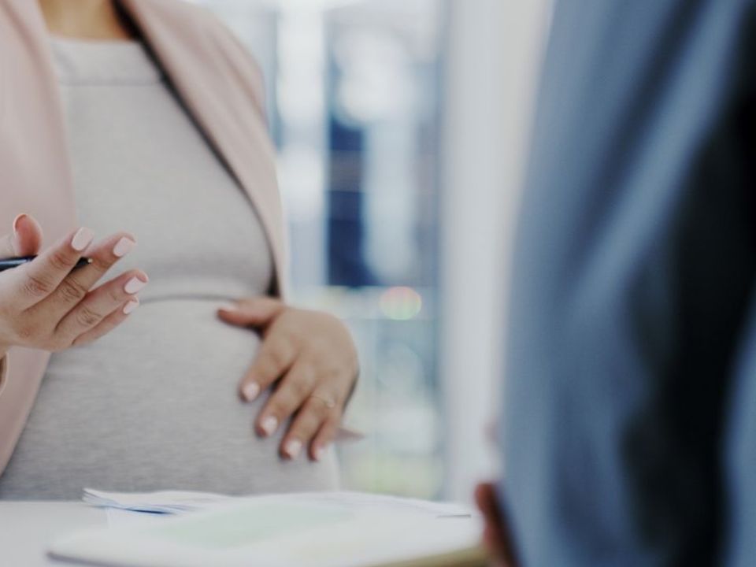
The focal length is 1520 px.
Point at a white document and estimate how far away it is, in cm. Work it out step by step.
Location: (283, 531)
Opposite edges: (53, 544), (479, 528)
Size in the image = √((479 - 53)² + (544 - 528)²) = 426 px
Actual size ≈ 26.7 cm
Distance = focal length · actual size / size in the image = 1520 · 26.7 / 426 = 95.3 cm
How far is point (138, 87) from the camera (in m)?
1.588
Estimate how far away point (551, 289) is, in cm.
67.0
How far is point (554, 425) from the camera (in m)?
0.668
